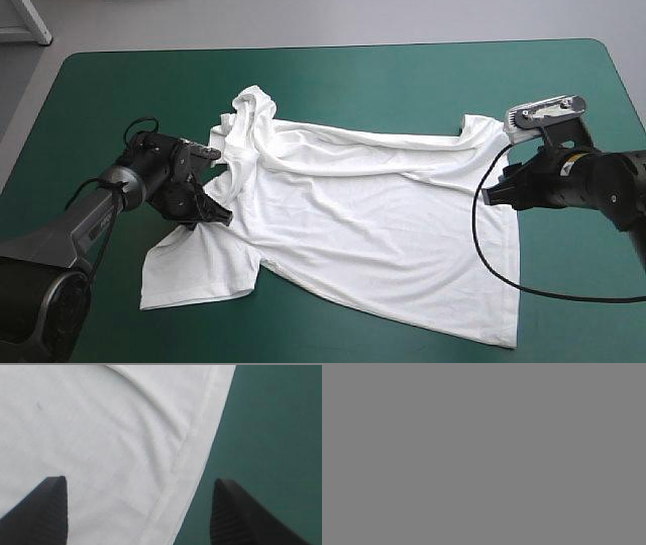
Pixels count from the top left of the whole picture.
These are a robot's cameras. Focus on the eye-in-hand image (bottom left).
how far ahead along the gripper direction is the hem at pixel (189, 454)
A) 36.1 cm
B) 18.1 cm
B)
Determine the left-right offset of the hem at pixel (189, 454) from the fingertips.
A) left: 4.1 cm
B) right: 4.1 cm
B)
